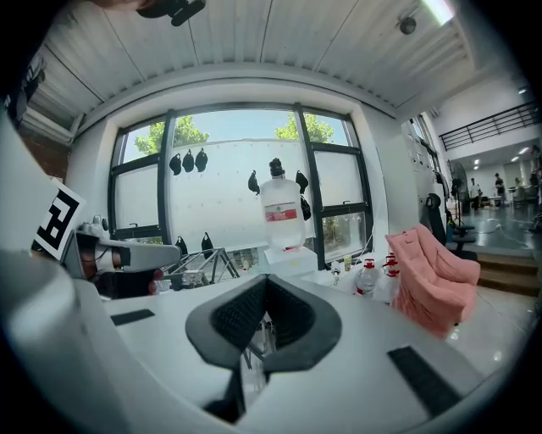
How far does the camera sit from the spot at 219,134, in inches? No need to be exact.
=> approx. 53 in
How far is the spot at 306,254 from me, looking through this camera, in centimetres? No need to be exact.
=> approx. 72 cm
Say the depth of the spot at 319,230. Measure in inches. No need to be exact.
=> approx. 55 in
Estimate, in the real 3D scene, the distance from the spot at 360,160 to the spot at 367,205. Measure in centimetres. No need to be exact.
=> approx. 65 cm
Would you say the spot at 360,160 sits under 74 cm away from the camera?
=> no
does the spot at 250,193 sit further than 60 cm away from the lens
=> yes
